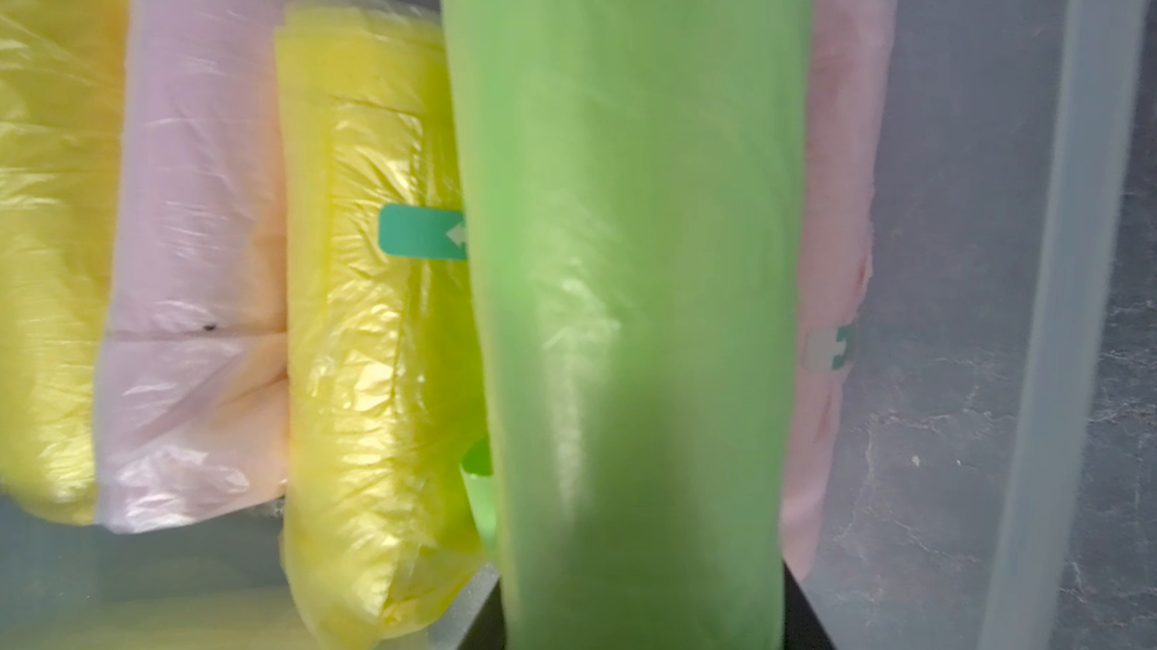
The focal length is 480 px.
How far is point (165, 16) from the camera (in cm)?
11.0
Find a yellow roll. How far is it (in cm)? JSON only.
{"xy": [387, 397], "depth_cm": 10.9}
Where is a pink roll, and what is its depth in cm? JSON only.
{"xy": [191, 397], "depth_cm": 11.0}
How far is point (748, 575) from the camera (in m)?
0.066
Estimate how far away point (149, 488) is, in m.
0.107
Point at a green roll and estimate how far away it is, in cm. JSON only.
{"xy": [625, 7], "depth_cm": 5.4}
